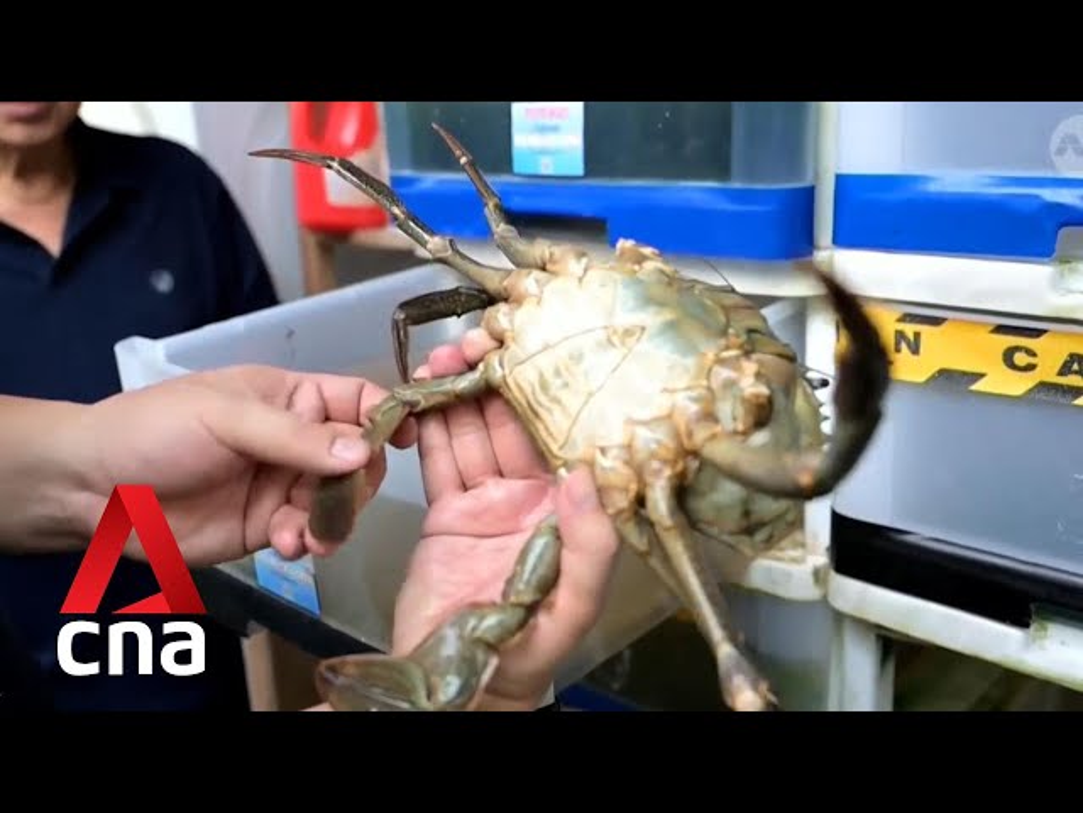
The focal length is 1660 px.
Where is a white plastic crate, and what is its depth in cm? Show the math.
Position in the image: (401, 493)
Edge pixels: (122, 341), (818, 595)
Span in pixels = sqrt((818 - 122)**2 + (595 - 341)**2) = 741 px
Physical span ~ 44.9 cm
Depth = focal length * physical span / span in pixels = 1660 * 44.9 / 741 = 100.6 cm
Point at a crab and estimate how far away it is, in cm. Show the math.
Position in the image: (621, 419)
Edge pixels: (312, 515), (880, 353)
Span in pixels = sqrt((880 - 312)**2 + (515 - 353)**2) = 591 px
Physical span ~ 28.4 cm
Depth = focal length * physical span / span in pixels = 1660 * 28.4 / 591 = 79.8 cm
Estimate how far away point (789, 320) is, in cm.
95.7
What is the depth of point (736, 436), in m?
0.785
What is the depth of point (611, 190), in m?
1.006
